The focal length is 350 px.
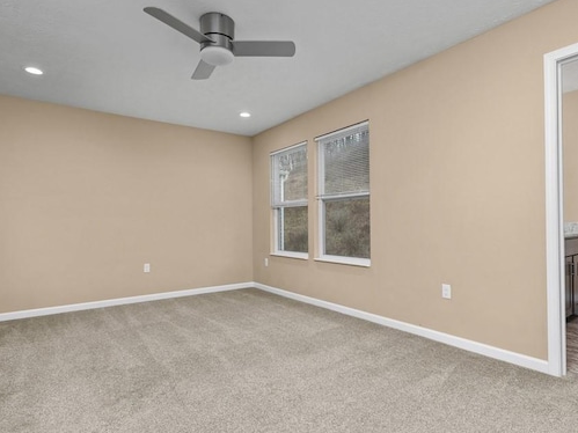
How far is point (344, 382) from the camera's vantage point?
2.21 meters

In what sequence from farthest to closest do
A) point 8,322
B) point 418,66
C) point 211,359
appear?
point 8,322 > point 418,66 > point 211,359

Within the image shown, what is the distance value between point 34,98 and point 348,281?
13.5ft

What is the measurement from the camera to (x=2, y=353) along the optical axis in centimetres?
279

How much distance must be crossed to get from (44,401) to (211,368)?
98cm

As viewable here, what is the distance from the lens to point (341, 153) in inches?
167

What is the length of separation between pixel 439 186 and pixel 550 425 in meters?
1.82

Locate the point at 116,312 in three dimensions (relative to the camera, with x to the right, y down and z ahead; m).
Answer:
(-2.04, 1.13, 4.10)

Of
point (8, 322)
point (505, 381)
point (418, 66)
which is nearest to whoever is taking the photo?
point (505, 381)

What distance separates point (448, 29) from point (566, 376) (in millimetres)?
2544

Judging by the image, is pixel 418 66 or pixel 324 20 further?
pixel 418 66

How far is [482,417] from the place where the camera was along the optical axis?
5.88ft

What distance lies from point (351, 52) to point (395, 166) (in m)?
1.10

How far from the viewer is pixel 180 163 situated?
504cm

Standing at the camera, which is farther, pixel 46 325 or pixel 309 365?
pixel 46 325

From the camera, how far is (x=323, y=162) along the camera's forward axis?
14.7 feet

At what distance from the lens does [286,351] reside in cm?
278

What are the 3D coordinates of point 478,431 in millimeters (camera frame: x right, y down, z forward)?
(928, 1051, 1674)

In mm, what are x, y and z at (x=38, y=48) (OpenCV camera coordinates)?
(-2010, -1351, 2846)

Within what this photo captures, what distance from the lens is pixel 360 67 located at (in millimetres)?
3263

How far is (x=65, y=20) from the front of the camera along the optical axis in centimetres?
247

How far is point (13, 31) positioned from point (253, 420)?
3.15m

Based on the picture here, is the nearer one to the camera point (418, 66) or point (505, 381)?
point (505, 381)
